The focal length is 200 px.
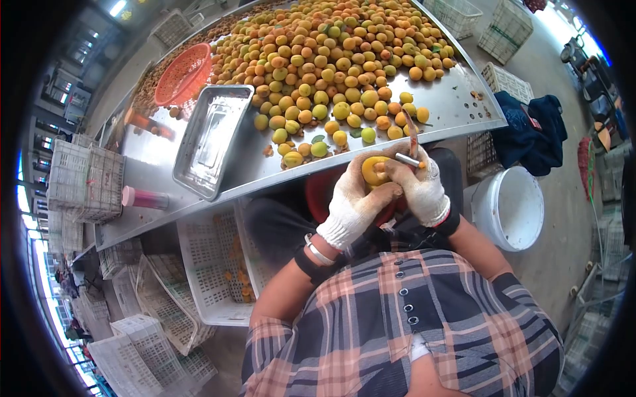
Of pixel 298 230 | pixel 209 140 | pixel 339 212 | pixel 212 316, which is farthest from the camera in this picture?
pixel 212 316

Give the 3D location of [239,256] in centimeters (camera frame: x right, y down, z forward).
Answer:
(-44.2, 28.4, 90.6)

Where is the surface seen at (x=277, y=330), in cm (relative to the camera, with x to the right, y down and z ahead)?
(-7.6, 19.5, 24.8)

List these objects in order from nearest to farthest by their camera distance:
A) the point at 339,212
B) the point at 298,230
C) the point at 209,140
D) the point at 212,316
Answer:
1. the point at 339,212
2. the point at 298,230
3. the point at 209,140
4. the point at 212,316

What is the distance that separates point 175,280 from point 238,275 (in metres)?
0.40

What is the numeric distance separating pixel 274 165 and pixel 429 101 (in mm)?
498

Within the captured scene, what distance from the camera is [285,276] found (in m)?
0.29

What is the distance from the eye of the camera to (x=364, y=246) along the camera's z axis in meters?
0.36

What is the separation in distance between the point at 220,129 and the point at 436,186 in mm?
603

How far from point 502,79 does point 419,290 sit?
951 millimetres

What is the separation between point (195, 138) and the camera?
0.57m

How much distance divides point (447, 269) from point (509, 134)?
585mm

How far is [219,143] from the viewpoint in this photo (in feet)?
1.78

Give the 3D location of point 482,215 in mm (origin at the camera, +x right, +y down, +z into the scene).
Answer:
(547, 57, 566)

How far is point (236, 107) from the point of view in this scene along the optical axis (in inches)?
20.80

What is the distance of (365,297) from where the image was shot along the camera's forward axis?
22.6cm

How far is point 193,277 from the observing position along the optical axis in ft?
2.28

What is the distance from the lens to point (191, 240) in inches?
30.30

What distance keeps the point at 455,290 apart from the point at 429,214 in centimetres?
11.5

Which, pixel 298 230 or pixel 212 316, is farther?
pixel 212 316

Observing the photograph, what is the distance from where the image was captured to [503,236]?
1.534 ft

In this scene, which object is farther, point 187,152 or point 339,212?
point 187,152

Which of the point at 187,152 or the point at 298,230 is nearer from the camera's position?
the point at 298,230
